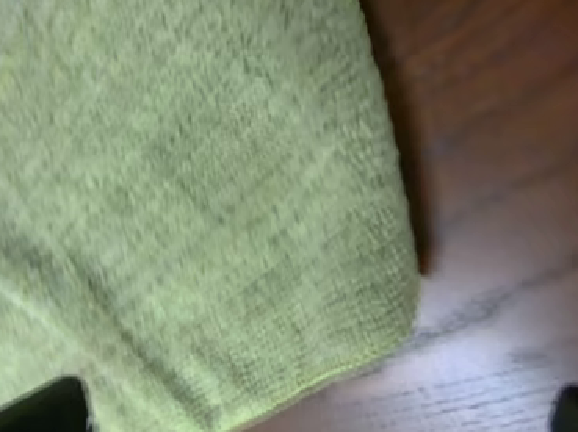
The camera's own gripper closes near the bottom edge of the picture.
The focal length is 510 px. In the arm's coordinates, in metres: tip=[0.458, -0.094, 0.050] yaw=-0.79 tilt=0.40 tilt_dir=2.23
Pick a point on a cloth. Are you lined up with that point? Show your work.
Cloth: pixel (113, 198)
Spot straight below the gripper: (390, 297)
Error right in the picture ≈ -0.101 m
Error up in the picture ≈ 0.014 m
Picture right, in the arm's axes = (cos(yaw), sin(yaw)) = (cos(-0.79), sin(-0.79)) = (0.704, -0.710)
Picture up, in the arm's axes = (-sin(yaw), cos(yaw)) = (0.710, 0.704)
Move = error right * picture right + error up * picture up = -0.101 * (0.704, -0.710) + 0.014 * (0.710, 0.704) = (-0.061, 0.082) m
New position = tip + move = (0.458, -0.094) + (-0.061, 0.082) = (0.397, -0.012) m
Distance to move = sqrt((-0.061)^2 + 0.082^2) = 0.102 m
Lined up (within 0.02 m)? 0.102 >= 0.02, so no
